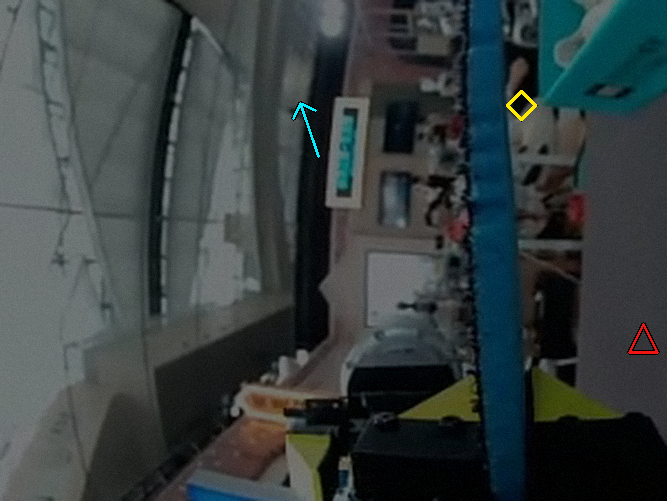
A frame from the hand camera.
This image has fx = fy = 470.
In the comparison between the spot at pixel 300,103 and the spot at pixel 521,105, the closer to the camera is the spot at pixel 521,105.
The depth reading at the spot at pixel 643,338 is 0.51 m.
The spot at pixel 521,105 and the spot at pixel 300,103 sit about 5.25 m from each other.
